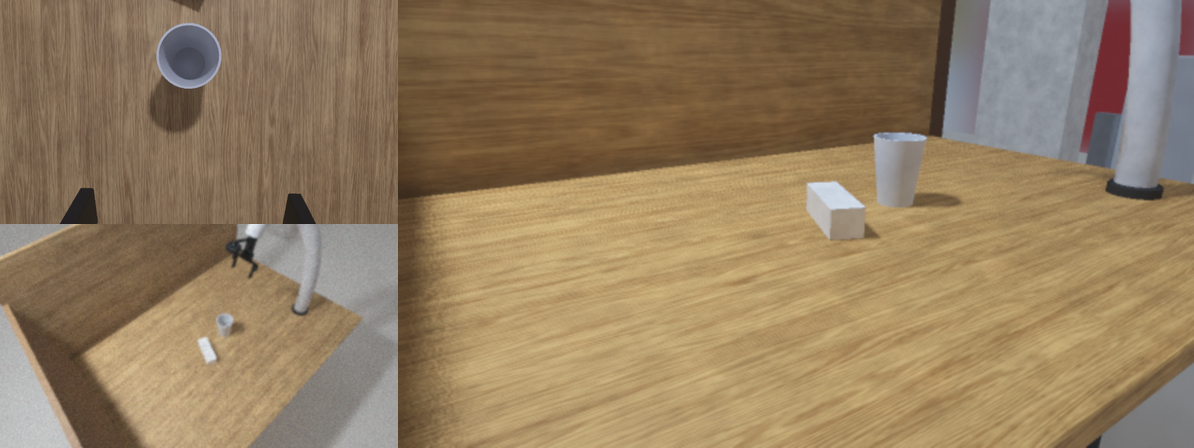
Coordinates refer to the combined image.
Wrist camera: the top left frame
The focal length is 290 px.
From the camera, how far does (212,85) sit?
0.50m

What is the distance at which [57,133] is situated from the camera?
0.49 metres

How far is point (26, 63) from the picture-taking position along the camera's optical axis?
0.48 m

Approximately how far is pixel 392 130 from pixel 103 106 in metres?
0.51

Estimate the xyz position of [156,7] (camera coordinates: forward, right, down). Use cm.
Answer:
(48.3, -7.2, -17.6)

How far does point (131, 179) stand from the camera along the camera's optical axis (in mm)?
504

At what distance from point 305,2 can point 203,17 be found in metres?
0.18

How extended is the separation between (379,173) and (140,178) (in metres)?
0.43

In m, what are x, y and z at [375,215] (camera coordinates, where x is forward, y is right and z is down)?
(0.523, 0.318, 0.185)

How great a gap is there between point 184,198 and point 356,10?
44.0 cm

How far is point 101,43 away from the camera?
1.589ft

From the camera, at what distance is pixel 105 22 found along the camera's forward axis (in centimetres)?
48.2

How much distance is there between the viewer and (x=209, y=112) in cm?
49.9

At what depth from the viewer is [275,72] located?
0.50m
